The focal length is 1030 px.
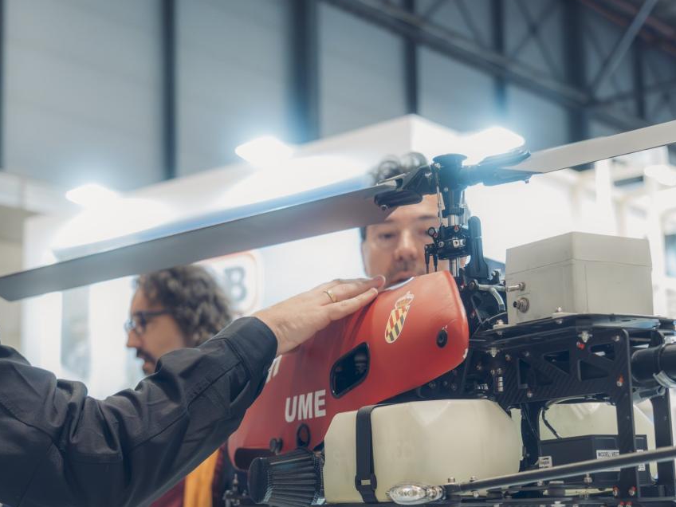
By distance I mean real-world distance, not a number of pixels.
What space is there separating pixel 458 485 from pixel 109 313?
4.04 metres

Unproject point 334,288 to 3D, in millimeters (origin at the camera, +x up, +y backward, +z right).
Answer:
(-71, -2100, -7)

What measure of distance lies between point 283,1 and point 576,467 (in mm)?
9542

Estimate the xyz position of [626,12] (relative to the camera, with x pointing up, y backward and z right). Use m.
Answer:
(3.45, -15.01, 4.13)

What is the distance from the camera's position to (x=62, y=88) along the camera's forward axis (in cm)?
853

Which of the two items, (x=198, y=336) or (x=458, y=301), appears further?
(x=198, y=336)

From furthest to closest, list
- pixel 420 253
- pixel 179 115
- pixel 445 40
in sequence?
pixel 445 40
pixel 179 115
pixel 420 253

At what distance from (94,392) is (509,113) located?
8.93m

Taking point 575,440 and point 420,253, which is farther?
point 420,253

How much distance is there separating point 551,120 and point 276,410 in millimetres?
12408

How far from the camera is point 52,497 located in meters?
1.59

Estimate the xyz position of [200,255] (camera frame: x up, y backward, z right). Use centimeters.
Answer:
(0, -250, -34)

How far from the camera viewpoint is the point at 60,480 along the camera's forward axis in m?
1.58

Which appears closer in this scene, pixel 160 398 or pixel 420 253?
pixel 160 398

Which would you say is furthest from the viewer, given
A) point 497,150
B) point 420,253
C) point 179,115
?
point 179,115

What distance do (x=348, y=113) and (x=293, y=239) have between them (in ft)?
28.2

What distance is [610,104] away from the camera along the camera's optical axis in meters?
14.8

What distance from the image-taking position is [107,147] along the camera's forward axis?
29.0ft

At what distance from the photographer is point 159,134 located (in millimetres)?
9296

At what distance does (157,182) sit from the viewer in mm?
9177

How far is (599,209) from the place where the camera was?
469 cm

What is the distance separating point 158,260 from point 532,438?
1.10 meters

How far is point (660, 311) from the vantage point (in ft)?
15.0
